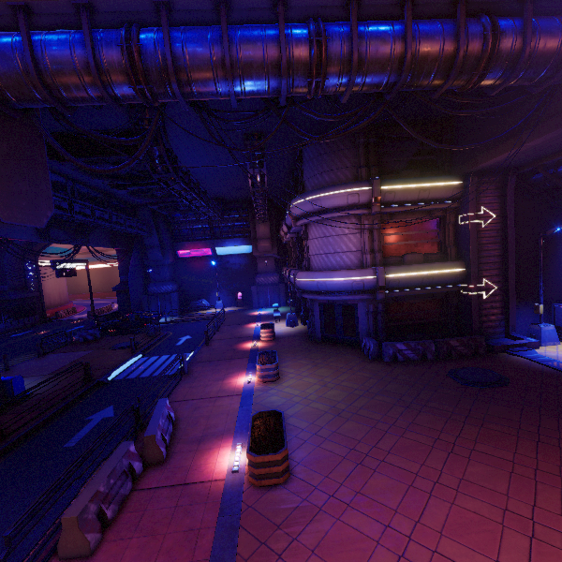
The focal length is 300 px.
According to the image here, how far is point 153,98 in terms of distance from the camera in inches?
353

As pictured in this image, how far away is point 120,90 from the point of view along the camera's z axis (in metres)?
8.67

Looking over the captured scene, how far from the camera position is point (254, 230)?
117 ft

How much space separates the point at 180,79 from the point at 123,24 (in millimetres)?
2232

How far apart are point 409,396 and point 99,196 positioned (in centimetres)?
2833

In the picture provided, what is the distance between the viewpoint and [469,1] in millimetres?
8450

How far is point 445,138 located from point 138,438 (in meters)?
20.3

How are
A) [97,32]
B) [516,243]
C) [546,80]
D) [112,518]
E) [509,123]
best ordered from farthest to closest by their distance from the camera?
[516,243] > [509,123] > [546,80] > [97,32] > [112,518]

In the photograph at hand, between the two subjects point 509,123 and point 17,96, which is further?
point 509,123

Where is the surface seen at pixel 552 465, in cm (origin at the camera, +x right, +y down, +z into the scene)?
(660, 450, 702)

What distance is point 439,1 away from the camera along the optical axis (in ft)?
27.5

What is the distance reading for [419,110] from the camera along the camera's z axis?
51.4ft

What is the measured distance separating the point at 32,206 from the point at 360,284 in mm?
14380

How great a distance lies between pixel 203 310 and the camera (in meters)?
38.1

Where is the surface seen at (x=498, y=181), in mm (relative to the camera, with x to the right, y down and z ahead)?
(11629, -5300, 15783)

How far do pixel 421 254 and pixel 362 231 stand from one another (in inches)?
145

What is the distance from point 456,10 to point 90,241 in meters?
30.7

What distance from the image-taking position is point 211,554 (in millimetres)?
5661

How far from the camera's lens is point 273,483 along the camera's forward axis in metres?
7.20

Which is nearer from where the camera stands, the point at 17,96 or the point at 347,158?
the point at 17,96

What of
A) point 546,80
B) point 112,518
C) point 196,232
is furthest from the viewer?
point 196,232

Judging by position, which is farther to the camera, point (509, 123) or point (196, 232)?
point (196, 232)

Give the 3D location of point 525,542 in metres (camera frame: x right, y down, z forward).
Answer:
(4.48, 4.79, 5.27)
